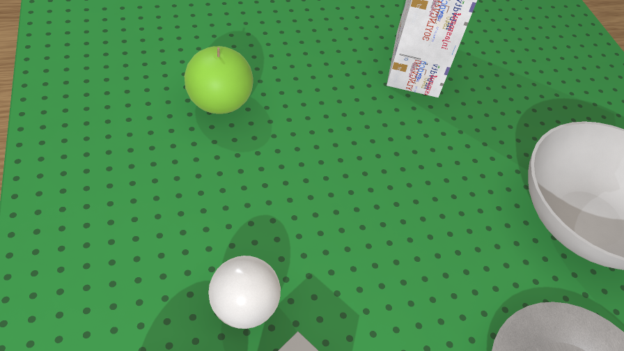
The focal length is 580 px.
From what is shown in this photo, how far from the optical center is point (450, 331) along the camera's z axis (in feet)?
1.603

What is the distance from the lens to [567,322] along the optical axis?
494mm

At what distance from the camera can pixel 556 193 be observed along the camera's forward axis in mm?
589

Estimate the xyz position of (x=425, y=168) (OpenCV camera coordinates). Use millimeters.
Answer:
(117, -8, 596)

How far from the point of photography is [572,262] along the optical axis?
54.5 cm

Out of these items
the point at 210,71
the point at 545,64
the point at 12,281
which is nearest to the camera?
the point at 12,281

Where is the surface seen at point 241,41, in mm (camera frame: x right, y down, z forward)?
(-84, -159, 684)

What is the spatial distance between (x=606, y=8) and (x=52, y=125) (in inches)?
92.59

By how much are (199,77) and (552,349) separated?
0.403 meters

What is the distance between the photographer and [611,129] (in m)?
0.585

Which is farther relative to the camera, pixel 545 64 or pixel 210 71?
pixel 545 64

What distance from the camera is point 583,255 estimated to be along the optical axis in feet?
1.672

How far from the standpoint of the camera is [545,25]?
77.4 centimetres

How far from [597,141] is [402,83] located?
0.699ft

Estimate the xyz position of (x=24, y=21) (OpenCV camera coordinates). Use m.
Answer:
(-0.330, -0.177, 0.663)

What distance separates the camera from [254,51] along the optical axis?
677 mm

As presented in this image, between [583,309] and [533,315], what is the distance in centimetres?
4.7

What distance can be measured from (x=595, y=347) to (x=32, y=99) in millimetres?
582

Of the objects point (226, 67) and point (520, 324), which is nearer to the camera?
point (520, 324)

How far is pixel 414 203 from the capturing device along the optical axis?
56.7 cm

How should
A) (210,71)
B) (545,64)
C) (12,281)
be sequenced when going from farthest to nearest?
(545,64)
(210,71)
(12,281)

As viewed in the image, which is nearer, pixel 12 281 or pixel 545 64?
pixel 12 281

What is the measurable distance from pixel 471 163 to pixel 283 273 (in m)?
0.240
